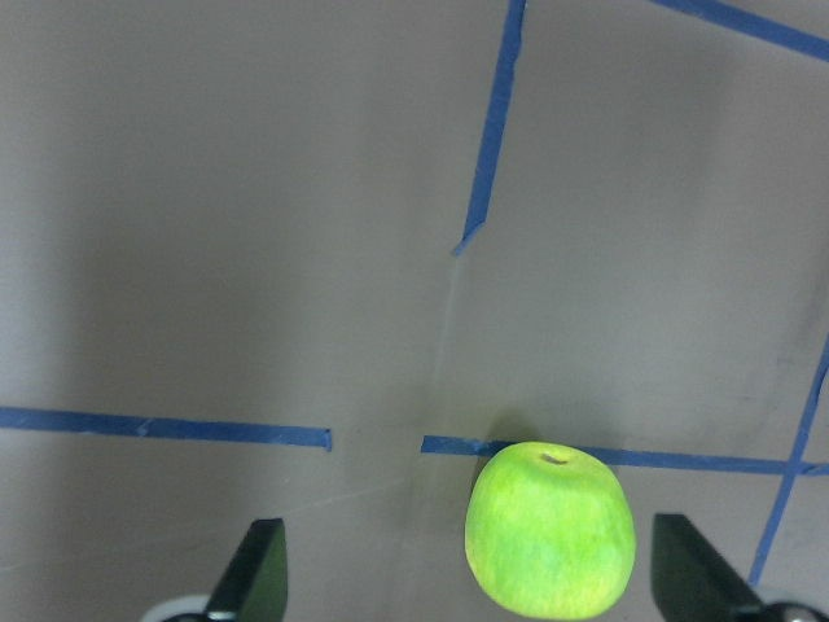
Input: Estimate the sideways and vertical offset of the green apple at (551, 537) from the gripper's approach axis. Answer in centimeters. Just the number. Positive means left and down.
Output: -4.6, 5.5
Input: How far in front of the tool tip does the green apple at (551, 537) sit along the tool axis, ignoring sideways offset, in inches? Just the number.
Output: 4.1
